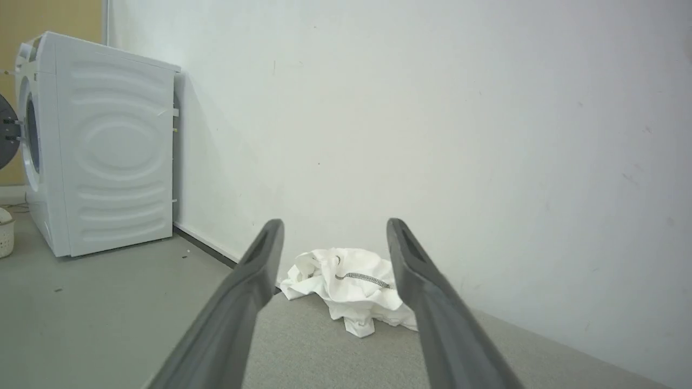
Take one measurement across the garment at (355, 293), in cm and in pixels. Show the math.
Actual size ~ 12.5 cm
Endpoints: (343, 317), (377, 254)
Apparent size = sqrt((377 - 343)**2 + (317 - 254)**2) = 72 px
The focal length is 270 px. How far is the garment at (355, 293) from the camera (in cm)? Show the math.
Distance = focal length * actual size / apparent size = 270 * 12.5 / 72 = 46.9 cm
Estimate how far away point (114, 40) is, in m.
1.636
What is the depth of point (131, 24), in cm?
151.1
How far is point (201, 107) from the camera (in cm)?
124.4
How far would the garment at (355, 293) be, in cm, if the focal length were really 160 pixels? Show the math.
Distance = focal length * actual size / apparent size = 160 * 12.5 / 72 = 27.8 cm
